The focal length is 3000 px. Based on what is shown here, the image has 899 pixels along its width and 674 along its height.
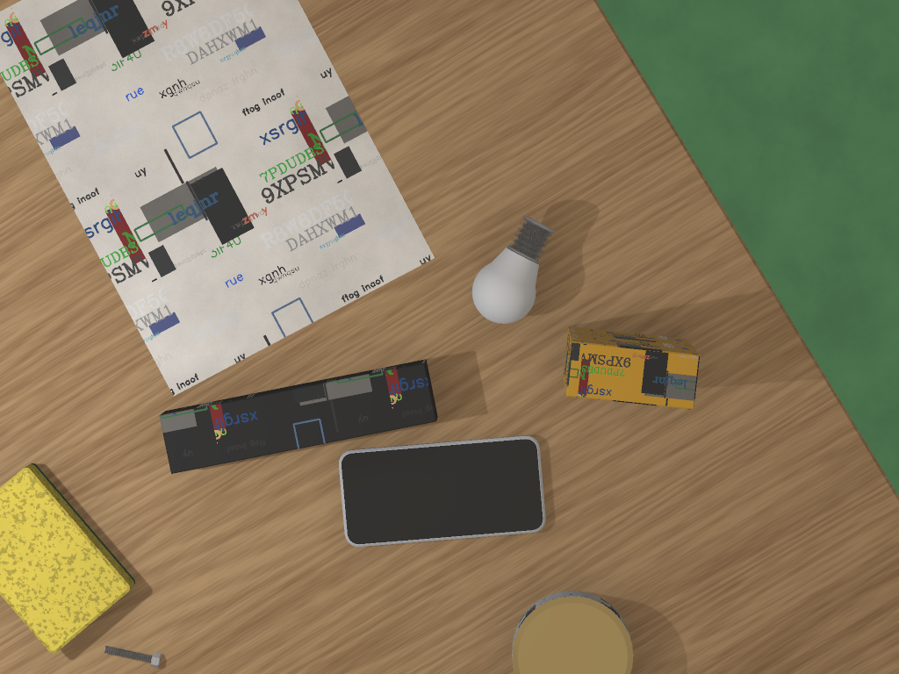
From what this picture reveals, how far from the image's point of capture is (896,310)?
275.6 centimetres

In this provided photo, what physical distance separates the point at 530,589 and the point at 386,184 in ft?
1.000

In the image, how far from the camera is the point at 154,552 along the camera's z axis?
2.139m

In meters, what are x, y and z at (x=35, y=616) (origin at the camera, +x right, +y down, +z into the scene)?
(-0.291, 0.197, 2.112)

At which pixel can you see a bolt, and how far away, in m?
(135, 656), 2.137 m

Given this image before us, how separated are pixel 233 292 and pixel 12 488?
20.7 cm

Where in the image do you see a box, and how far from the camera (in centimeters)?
[630, 368], 195.9 centimeters

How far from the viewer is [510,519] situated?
2.123 metres

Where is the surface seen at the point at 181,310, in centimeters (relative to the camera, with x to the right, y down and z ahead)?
(-19.0, -1.9, 212.7)

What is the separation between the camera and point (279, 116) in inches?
83.34

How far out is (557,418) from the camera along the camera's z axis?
2.126 metres

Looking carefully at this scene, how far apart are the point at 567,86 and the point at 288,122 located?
198 millimetres

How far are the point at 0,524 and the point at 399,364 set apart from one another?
0.302 meters

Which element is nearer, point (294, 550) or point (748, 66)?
point (294, 550)

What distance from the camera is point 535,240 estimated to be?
6.856ft

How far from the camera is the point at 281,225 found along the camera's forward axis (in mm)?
2122

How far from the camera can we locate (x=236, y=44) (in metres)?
2.114

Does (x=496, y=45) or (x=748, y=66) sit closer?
(x=496, y=45)
